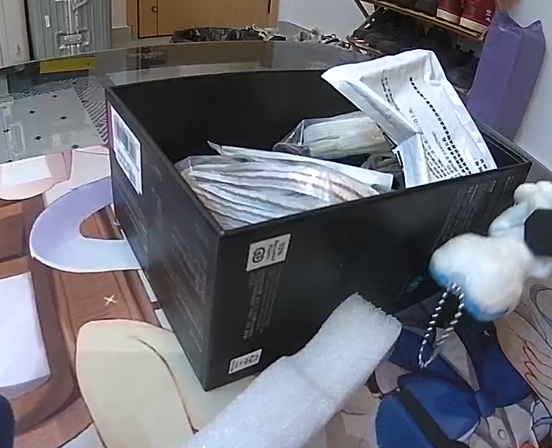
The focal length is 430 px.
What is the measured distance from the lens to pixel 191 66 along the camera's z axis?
19.50 inches

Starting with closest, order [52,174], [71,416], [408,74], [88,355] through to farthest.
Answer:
[71,416], [88,355], [408,74], [52,174]

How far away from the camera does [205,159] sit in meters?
0.183

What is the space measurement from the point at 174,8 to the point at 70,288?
241.2 centimetres

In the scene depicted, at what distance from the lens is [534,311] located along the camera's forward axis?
21.9 centimetres

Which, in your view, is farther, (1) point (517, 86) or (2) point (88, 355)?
(1) point (517, 86)

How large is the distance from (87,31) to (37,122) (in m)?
1.525

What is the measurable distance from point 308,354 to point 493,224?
107 mm

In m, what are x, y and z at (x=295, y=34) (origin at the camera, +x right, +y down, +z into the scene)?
(0.139, -1.040, 2.229)

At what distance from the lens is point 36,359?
0.144 m

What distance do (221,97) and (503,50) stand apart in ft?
4.503

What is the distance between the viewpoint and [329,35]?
7.275ft

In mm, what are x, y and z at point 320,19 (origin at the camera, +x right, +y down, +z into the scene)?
(295, -1174, 2292)

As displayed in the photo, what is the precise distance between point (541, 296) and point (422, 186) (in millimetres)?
156

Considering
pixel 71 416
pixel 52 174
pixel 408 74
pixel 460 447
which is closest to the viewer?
pixel 460 447

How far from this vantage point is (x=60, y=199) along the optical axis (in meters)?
0.228

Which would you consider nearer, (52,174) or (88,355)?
(88,355)

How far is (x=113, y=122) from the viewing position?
0.587ft

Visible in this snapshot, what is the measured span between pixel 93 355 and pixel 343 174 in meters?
0.116

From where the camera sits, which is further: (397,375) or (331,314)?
(397,375)

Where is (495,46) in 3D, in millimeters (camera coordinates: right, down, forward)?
(747, -595, 1221)

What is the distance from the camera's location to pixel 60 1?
1404 mm

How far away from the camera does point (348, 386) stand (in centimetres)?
12.9
